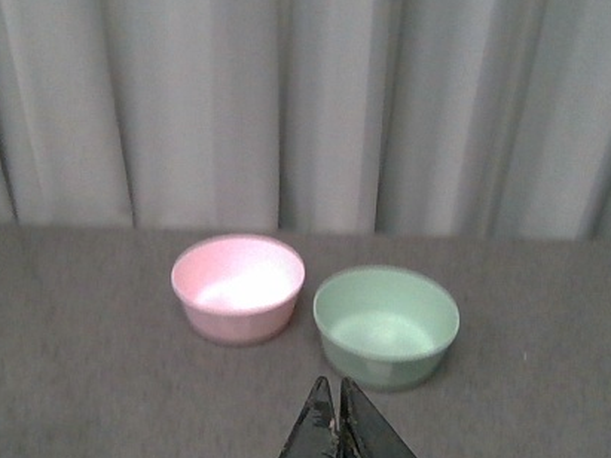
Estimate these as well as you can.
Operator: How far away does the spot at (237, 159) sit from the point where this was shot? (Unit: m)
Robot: The depth is 0.64 m.
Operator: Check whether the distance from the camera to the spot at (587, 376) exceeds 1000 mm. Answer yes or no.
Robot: No
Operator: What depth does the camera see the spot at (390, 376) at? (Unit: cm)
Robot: Around 46 cm.
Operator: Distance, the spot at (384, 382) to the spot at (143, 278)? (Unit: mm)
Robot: 273 mm or so.
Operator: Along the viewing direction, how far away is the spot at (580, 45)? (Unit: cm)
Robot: It's roughly 62 cm from the lens.
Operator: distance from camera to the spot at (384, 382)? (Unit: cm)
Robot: Maybe 46 cm.
